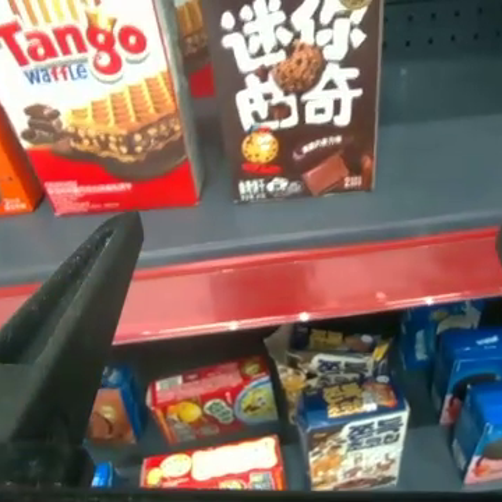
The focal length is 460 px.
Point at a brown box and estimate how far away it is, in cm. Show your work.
Pixel: (293, 49)
Edge pixels: (219, 101), (377, 101)
Size in the image = 377 − 219 = 158 px
Actual size ≈ 8.9 cm
Distance = focal length × actual size / size in the image = 460 × 8.9 / 158 = 25.9 cm
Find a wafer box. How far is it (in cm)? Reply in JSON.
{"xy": [80, 62], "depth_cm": 23.8}
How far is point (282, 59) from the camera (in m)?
0.24
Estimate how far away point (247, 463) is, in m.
0.47
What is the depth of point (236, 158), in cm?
27.6
